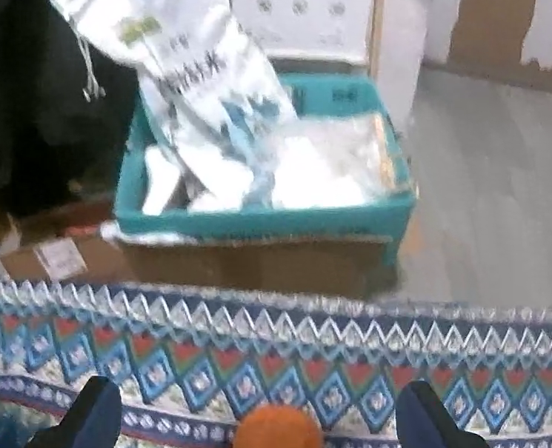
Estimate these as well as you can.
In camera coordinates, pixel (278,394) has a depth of 346 mm.
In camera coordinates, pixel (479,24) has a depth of 1380 mm.
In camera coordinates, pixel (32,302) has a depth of 383 mm.
